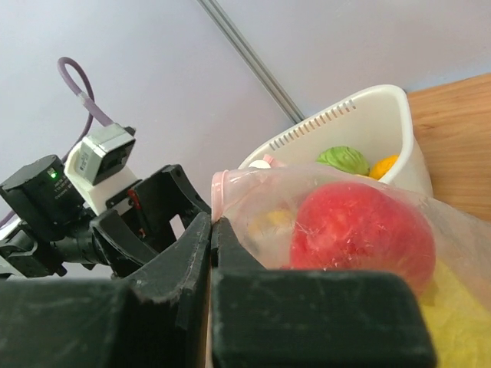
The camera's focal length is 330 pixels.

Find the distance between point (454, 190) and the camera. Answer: 48.9 cm
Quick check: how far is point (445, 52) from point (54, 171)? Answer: 73.3 cm
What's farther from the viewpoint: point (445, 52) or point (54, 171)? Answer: point (445, 52)
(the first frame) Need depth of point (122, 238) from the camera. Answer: 24.7 cm
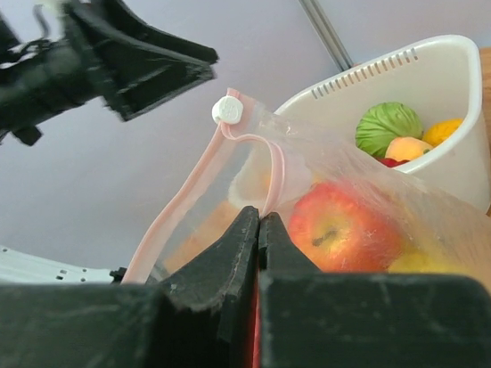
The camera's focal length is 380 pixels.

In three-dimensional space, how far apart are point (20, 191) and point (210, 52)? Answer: 54.4 cm
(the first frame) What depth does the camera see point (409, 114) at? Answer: 43.7 cm
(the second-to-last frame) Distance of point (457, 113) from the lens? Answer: 60.7 cm
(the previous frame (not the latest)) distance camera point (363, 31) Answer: 74.3 cm
